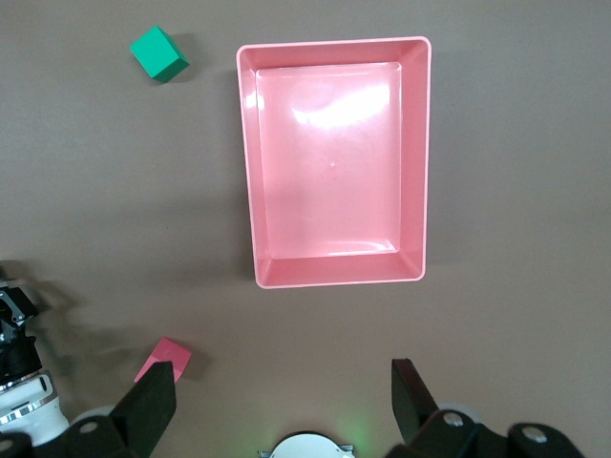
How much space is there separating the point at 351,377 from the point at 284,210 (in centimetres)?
33.5

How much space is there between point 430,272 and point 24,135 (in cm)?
68.3

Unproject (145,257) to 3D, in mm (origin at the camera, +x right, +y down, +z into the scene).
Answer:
(-272, 45, 616)

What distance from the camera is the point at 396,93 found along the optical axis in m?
0.554

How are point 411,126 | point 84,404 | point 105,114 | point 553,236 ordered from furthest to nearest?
point 84,404 → point 553,236 → point 105,114 → point 411,126

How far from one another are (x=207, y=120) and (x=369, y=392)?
1.828ft

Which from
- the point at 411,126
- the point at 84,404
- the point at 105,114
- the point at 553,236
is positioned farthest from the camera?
the point at 84,404

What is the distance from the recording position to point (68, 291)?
630mm

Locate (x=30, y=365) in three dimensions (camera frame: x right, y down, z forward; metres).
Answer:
(-0.393, 0.192, 0.518)

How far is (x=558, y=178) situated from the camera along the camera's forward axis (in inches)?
23.15

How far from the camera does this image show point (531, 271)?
0.629 metres

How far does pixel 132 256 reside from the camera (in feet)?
2.020

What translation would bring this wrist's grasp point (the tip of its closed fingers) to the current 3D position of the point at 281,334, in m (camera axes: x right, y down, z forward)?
(-0.037, 0.125, 0.492)

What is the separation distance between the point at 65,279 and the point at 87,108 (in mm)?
289

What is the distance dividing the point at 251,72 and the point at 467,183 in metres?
0.373

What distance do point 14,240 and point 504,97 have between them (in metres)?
0.816

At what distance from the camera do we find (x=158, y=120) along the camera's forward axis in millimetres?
561

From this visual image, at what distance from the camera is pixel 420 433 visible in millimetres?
101

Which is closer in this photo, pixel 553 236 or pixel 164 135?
pixel 164 135

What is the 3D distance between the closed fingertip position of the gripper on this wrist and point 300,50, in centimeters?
42.1

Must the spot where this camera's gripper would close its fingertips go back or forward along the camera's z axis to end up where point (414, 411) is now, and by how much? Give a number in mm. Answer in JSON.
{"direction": "back", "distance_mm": 48}

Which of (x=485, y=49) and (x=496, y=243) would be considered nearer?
(x=485, y=49)

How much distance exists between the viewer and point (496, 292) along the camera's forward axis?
2.095 ft

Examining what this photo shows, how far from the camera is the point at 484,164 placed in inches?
22.91

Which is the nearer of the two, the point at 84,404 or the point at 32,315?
the point at 32,315

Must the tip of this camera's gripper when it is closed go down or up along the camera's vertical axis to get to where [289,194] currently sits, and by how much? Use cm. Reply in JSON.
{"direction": "up", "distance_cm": 11.8}

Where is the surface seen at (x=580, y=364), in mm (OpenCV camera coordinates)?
(505, 247, 677)
